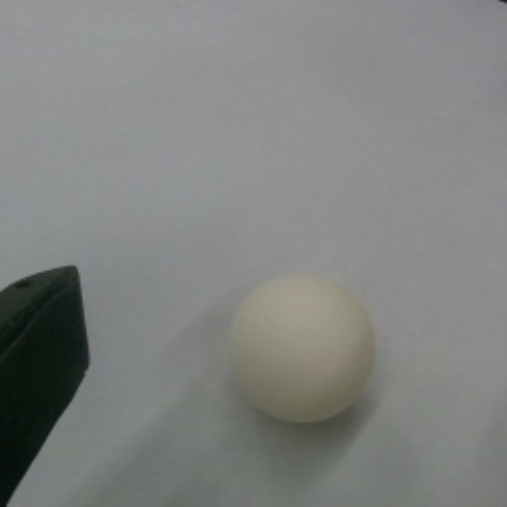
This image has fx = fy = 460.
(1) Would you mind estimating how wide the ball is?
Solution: 3.8 cm
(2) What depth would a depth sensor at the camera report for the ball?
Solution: 11.1 cm
